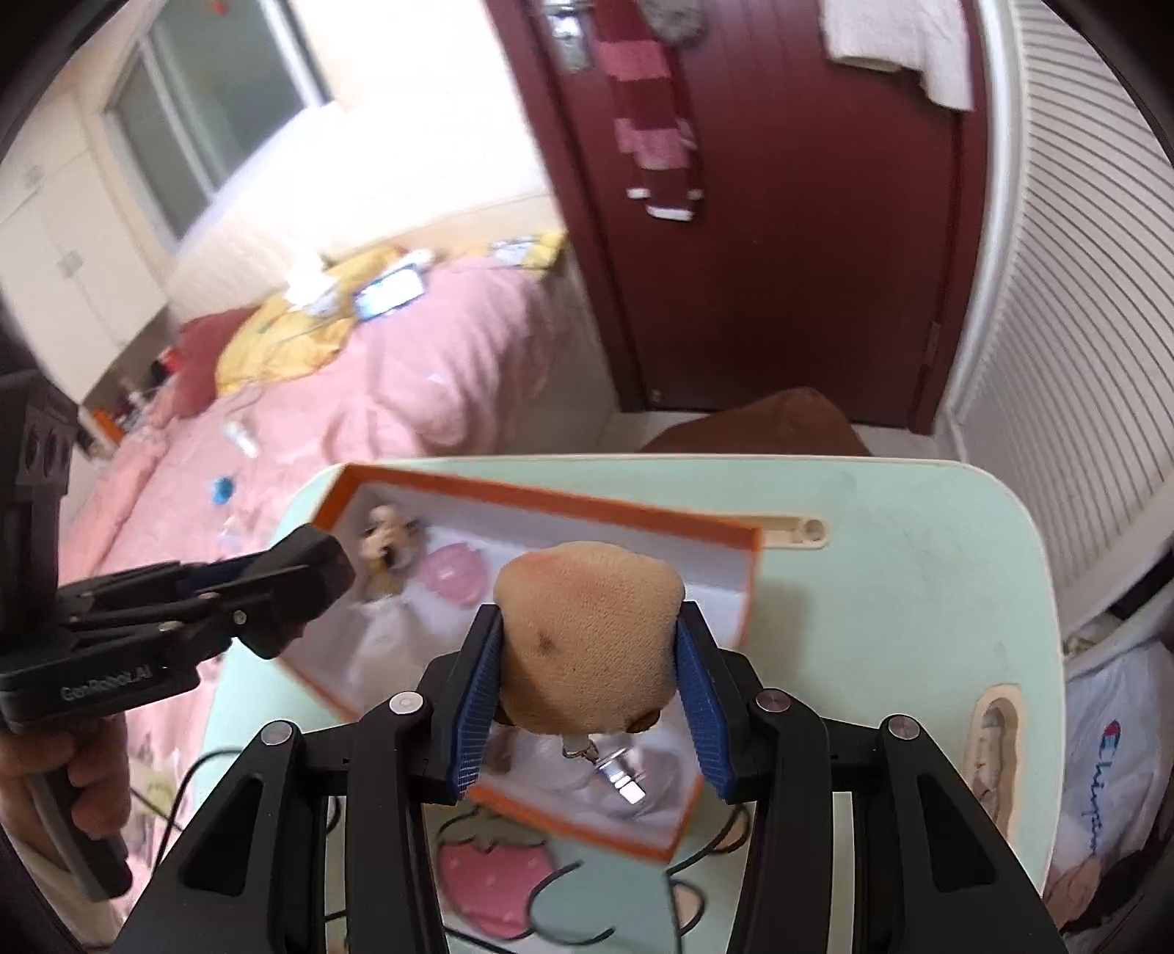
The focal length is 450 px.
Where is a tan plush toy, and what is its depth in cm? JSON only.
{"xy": [588, 614], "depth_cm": 10.4}
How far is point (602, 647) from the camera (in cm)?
10.1
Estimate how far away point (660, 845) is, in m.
0.151
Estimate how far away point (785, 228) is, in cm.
62.2
